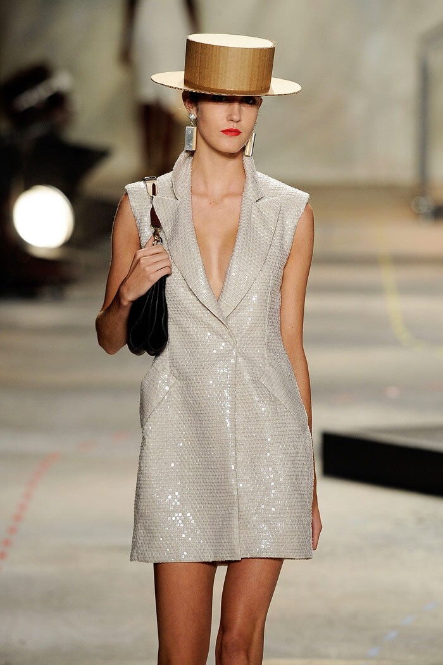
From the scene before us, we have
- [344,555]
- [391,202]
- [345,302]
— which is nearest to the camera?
[344,555]

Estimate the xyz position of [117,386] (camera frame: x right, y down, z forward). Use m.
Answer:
(-0.78, 0.41, 19.17)

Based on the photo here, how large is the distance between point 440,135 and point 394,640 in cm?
4262

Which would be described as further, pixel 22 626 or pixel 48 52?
pixel 48 52

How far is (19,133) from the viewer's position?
31484 mm

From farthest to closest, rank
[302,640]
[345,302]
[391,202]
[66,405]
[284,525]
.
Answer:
[391,202] → [345,302] → [66,405] → [302,640] → [284,525]

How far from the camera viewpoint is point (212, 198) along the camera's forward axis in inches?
230

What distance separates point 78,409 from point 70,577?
7655mm

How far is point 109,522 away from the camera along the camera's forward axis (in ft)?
38.1

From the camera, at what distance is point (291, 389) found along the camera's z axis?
5.72 m

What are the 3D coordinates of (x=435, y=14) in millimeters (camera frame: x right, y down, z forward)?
(4296, -6372, 51375)

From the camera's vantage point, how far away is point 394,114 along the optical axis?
50781 millimetres

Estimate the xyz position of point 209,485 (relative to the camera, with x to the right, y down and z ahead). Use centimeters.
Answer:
(-3, 33, 559)

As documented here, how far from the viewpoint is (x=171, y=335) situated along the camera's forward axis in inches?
222

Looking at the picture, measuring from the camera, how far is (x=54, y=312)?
28266 millimetres

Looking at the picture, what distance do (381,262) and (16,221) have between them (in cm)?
1011

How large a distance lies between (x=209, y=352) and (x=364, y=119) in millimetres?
45407

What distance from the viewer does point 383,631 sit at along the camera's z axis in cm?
865

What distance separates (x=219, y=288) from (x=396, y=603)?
3.77 metres

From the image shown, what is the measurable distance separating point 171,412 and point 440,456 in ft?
22.0

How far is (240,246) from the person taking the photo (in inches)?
223

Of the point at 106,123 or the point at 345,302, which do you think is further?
the point at 106,123

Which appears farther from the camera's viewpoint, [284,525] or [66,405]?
[66,405]
